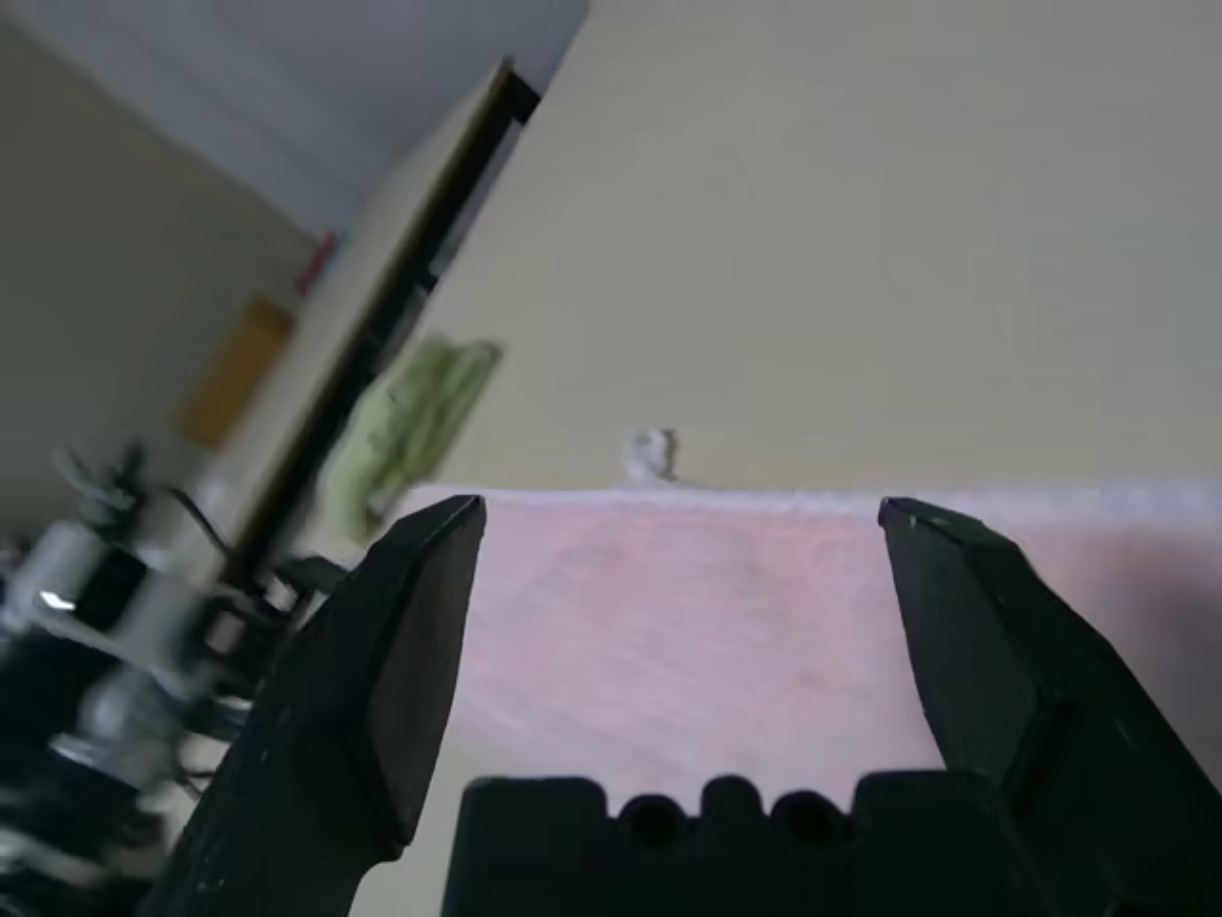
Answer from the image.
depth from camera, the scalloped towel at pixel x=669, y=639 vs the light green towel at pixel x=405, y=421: closer
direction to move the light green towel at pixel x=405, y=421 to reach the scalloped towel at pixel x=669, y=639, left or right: right
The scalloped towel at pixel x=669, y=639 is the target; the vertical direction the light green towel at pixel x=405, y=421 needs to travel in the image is down.
